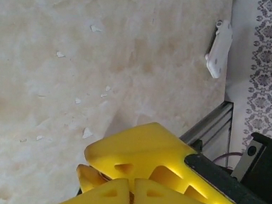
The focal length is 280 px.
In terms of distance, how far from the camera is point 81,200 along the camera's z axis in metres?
0.075

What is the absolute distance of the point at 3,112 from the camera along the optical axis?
22.9cm

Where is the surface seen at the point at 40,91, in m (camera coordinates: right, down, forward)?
(-0.088, -0.010, 0.254)

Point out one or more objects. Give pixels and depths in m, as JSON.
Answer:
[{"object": "white bracket", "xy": [219, 49], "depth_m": 0.540}]

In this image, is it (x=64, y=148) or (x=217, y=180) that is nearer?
(x=217, y=180)

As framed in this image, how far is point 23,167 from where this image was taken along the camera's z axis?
0.255 meters

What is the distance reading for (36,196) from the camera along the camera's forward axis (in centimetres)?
27.5

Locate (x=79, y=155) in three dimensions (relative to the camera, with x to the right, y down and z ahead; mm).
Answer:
(-63, 59, 313)

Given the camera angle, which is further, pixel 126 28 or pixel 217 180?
pixel 126 28

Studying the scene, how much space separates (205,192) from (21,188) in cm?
21.2

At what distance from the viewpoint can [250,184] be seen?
0.136m

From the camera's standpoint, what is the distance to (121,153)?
103 millimetres

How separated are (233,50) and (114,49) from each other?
487 mm

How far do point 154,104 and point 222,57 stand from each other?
21.9cm

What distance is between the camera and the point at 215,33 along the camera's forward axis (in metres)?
0.569

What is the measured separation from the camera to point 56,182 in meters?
0.293

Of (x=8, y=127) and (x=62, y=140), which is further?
(x=62, y=140)

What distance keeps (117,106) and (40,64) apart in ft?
0.416
